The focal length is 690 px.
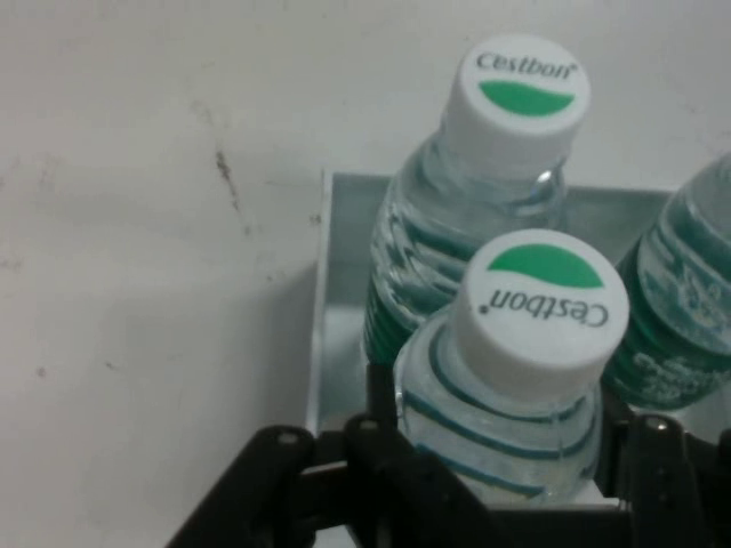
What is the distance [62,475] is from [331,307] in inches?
5.69

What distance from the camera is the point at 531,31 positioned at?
0.452 meters

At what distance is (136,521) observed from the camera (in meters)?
0.304

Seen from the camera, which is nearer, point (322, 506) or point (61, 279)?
point (322, 506)

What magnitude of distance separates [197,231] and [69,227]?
0.218ft

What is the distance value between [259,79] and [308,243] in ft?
0.390

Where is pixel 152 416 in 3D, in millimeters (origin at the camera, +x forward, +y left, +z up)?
(325, 100, -67)

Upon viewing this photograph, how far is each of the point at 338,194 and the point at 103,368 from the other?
0.465ft

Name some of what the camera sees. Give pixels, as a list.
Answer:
- white-and-green cap [521,388]

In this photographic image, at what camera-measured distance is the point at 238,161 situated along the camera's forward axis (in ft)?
1.289

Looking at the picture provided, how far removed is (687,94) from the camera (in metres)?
0.431

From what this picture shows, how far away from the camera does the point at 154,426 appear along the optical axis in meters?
0.323

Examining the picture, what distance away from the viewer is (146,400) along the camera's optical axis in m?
0.328

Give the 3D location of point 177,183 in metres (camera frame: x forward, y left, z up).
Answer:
(0.384, 0.105, 0.050)

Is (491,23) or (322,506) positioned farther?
(491,23)

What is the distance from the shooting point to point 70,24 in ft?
1.424

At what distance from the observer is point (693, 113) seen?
16.71 inches

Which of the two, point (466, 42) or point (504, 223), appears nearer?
point (504, 223)
